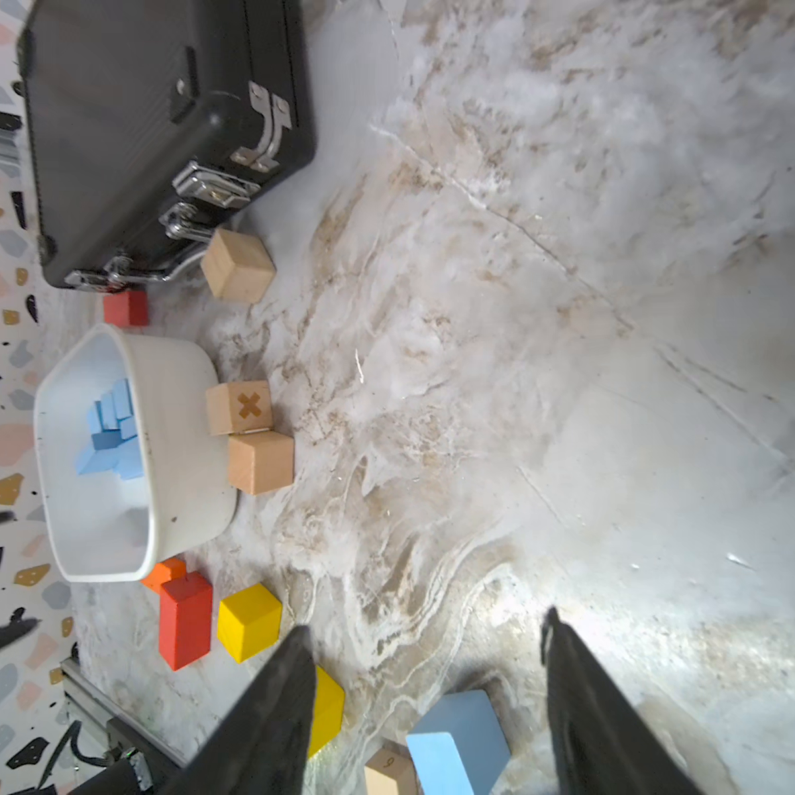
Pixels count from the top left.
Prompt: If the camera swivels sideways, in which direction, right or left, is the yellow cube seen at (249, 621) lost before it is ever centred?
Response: right

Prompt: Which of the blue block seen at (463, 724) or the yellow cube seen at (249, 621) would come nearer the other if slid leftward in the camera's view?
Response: the blue block

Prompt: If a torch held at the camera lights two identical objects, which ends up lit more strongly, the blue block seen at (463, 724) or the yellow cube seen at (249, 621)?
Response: the blue block

